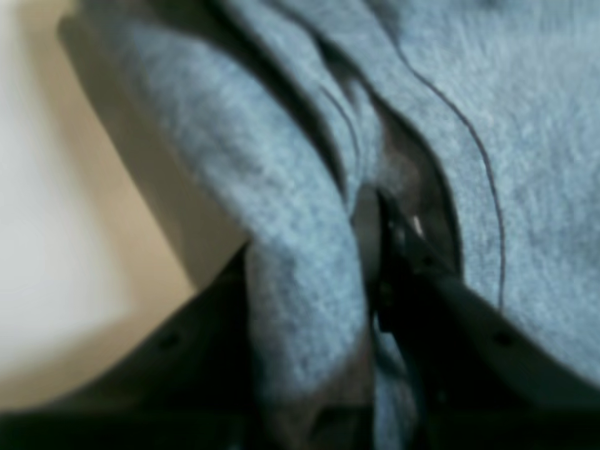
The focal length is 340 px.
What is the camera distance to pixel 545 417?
1.45 inches

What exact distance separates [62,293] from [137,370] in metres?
0.054

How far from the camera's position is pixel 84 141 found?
9.9 cm

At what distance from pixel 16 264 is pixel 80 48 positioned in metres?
0.060

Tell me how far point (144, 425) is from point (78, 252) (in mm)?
73

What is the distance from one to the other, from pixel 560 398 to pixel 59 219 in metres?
0.118

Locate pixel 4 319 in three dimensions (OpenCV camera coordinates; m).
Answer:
(-0.076, 0.025, 0.097)

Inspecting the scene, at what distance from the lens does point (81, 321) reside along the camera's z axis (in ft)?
0.324

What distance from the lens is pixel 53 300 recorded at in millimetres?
98

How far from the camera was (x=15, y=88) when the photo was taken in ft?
0.316

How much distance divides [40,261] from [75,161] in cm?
2.8

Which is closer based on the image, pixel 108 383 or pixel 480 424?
pixel 480 424

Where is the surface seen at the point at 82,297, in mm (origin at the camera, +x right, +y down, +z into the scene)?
(-58, 20, 99)

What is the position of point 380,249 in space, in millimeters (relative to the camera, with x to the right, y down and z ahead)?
(23, 7, 95)

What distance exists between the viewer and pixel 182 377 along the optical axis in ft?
0.191

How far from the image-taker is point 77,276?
9.9 cm

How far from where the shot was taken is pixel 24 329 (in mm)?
97

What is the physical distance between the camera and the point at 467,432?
37 millimetres

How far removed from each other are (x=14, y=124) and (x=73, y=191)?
0.85 inches
